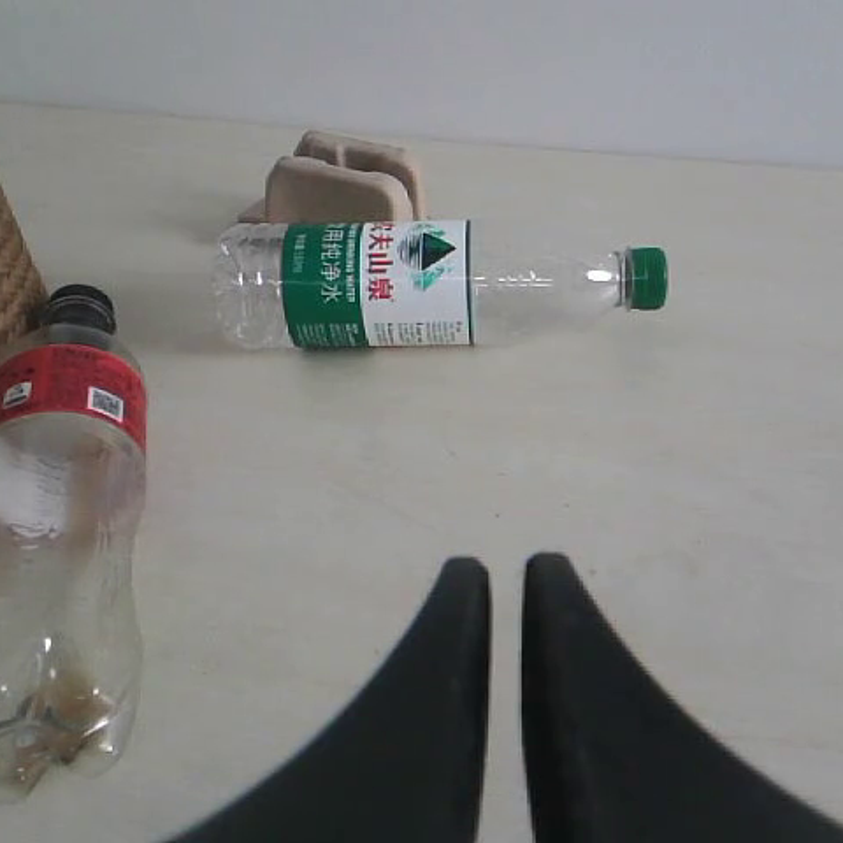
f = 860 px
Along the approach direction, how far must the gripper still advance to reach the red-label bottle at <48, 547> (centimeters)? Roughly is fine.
19 centimeters
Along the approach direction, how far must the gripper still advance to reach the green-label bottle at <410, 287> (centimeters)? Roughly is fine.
31 centimeters
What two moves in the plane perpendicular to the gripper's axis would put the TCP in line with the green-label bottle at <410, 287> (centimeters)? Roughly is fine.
4 centimeters to the left, 3 centimeters down
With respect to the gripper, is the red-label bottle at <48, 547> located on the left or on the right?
Left
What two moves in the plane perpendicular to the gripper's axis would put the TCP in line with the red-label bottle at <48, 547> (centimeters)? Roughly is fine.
17 centimeters to the left, 10 centimeters down
